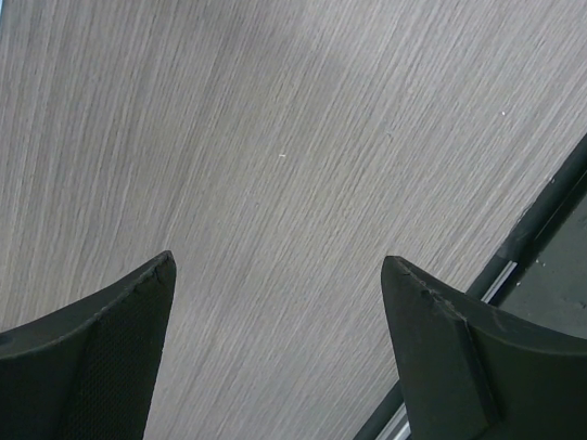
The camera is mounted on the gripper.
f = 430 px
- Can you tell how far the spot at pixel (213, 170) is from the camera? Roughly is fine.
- about 284 millimeters
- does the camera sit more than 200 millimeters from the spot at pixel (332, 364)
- yes
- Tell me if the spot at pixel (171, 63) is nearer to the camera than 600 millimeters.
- yes
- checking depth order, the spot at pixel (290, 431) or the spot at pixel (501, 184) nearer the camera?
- the spot at pixel (501, 184)
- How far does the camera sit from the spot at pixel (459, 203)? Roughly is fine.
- about 297 millimeters
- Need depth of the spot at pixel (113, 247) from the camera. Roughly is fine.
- about 309 millimeters
